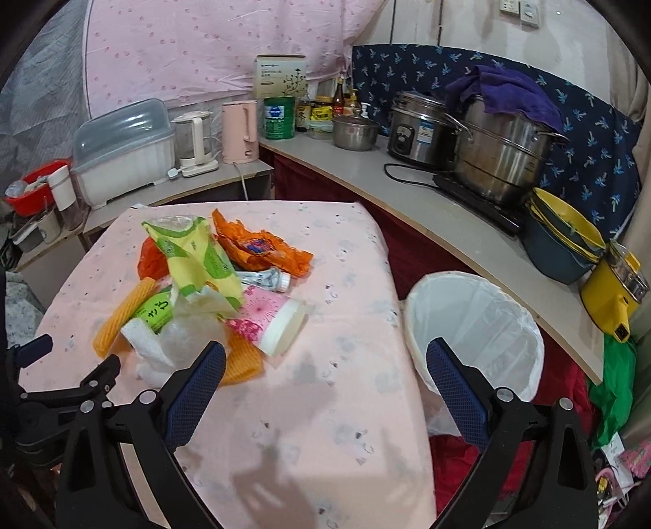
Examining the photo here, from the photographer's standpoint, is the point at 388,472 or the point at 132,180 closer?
the point at 388,472

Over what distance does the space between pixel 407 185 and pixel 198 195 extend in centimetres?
63.9

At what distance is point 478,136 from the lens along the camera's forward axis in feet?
1.546

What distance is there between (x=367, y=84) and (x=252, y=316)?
132.7cm

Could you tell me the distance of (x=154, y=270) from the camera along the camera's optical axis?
0.339 meters

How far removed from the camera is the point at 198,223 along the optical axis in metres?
0.288

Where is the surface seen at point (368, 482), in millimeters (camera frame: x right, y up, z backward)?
(40, -204, -181)

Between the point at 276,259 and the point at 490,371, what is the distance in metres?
0.435

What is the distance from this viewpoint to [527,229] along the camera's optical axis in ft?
1.490

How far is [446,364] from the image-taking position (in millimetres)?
88

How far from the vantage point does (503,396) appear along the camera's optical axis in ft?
0.201

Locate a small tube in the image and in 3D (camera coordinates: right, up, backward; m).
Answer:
(267, 280), at (-0.079, -0.009, -0.327)

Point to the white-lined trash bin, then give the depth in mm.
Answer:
(474, 326), 430 mm

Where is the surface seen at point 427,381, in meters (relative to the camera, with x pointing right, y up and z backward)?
(0.116, -0.125, -0.258)

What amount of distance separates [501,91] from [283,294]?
61.6 cm

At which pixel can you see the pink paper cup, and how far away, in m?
(269, 322), 0.266 m

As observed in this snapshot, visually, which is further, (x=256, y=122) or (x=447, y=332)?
(x=256, y=122)

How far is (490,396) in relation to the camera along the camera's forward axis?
64 mm

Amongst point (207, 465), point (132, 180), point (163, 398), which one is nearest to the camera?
point (163, 398)

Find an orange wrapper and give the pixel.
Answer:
(261, 244)

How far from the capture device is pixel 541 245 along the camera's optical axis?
1.308ft
